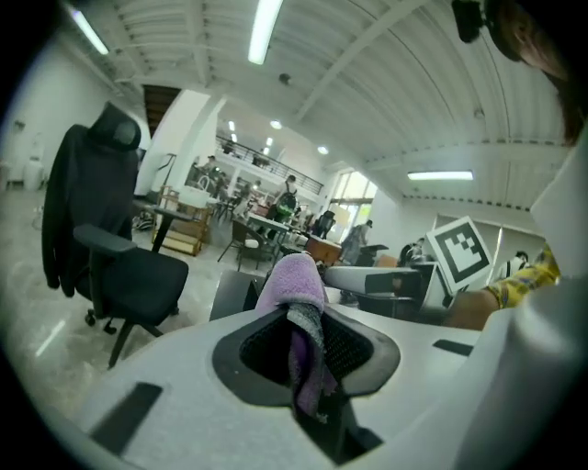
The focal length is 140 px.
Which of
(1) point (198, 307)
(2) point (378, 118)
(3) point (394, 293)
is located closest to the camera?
(3) point (394, 293)

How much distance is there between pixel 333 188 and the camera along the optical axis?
5.457 meters

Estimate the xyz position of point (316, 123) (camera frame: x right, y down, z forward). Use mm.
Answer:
(340, -2231, 2305)

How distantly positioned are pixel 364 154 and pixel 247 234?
117.73 inches

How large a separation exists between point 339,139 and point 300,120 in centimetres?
88.9

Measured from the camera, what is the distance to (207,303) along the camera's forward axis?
1.051 metres

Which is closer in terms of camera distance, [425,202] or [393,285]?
[393,285]

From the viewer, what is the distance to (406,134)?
5.311 feet

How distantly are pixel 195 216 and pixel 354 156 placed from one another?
3427 millimetres

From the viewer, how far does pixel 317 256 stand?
2.765 m

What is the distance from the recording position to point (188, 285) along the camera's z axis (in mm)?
1131

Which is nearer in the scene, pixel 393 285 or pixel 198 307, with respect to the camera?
pixel 393 285

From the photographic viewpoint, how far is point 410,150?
1898 millimetres

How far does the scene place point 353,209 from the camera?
5.608 metres

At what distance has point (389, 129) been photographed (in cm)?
173.1

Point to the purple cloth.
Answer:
[297,286]

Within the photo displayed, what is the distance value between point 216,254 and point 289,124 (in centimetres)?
270.3

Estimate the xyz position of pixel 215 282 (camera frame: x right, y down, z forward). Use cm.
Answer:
(-93.8, 52.1, 138.2)
